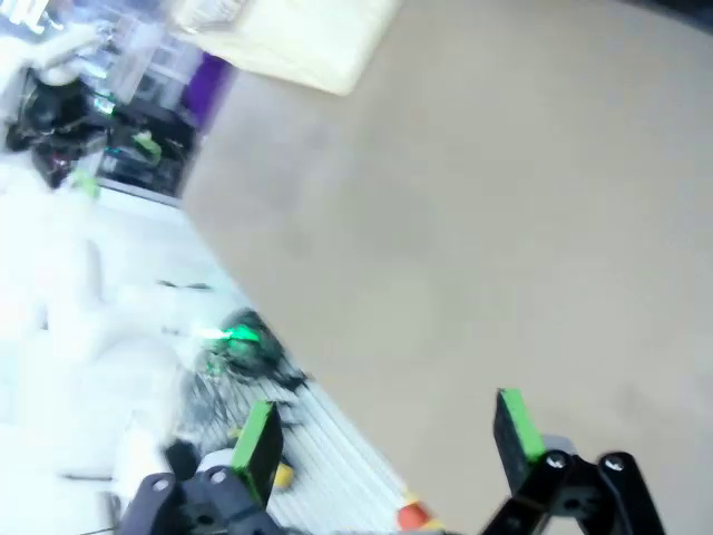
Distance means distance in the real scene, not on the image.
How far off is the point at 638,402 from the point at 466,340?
6.94 inches

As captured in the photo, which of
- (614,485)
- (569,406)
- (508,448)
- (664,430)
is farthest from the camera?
(569,406)

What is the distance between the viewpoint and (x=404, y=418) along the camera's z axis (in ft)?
1.358

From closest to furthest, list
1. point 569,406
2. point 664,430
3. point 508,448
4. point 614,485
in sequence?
point 614,485
point 508,448
point 664,430
point 569,406

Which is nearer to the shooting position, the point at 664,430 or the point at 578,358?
the point at 664,430

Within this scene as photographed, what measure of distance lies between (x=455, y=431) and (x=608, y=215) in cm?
24.6

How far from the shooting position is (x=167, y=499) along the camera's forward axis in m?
0.084

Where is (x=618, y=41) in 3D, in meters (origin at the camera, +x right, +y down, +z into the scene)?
(0.260, -0.228, 0.272)

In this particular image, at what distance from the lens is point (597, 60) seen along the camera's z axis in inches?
11.46

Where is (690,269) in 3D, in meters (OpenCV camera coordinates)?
(0.270, -0.009, 0.235)

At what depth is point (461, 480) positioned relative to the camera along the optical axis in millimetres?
352

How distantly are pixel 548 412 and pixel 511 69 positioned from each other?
13.39 inches

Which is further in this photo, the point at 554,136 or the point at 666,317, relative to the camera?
the point at 554,136

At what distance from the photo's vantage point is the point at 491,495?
326 mm

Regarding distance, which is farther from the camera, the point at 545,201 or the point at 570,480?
the point at 545,201

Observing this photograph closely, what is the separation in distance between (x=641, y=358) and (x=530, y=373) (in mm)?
102

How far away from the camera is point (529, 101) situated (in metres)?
0.349

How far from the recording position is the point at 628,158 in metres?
0.279

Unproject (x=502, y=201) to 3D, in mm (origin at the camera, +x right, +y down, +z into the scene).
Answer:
(151, -77, 368)

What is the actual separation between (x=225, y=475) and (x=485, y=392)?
1.008 feet

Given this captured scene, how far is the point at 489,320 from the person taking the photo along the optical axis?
0.365 m

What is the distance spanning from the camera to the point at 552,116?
13.15 inches

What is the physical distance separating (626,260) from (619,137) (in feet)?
0.359
